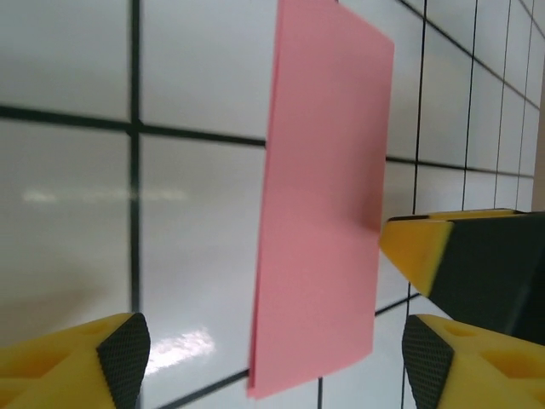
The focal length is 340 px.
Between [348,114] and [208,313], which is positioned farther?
[348,114]

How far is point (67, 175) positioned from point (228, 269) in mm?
68

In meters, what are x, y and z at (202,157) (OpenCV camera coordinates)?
(-0.026, -0.018, 0.125)

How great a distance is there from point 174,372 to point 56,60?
11.0 centimetres

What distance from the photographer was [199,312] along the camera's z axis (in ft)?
0.424

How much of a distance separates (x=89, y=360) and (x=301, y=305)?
11.6 cm

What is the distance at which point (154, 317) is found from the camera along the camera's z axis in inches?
4.61

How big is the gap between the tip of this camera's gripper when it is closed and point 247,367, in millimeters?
66

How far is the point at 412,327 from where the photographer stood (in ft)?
0.289

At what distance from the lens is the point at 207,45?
123mm

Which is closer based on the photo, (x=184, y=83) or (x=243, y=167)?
(x=184, y=83)

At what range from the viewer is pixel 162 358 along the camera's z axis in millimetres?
120

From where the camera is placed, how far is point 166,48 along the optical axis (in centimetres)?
11.3

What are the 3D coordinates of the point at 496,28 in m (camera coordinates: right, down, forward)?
(0.228, -0.180, 0.338)

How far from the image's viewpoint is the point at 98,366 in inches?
2.75

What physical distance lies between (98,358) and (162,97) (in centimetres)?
8.1

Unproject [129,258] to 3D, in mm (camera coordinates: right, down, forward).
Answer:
(-46, 17, 110)

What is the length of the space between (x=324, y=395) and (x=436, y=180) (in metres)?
0.181

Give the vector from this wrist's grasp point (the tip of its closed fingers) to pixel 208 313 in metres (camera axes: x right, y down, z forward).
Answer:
(-0.026, 0.008, 0.038)

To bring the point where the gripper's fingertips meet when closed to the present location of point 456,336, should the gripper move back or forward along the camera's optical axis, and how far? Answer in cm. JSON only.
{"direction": "back", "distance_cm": 1.8}

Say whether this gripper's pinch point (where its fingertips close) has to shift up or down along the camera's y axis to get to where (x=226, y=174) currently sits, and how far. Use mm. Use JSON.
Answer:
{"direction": "up", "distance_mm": 47}

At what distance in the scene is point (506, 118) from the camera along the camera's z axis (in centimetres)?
38.5

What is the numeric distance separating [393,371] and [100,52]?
10.19 inches

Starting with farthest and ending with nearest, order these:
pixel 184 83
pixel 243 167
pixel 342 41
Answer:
pixel 342 41 → pixel 243 167 → pixel 184 83

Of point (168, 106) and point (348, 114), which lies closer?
point (168, 106)

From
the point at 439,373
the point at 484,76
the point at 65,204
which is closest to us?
the point at 439,373

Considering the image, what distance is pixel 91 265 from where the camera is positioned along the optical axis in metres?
0.102
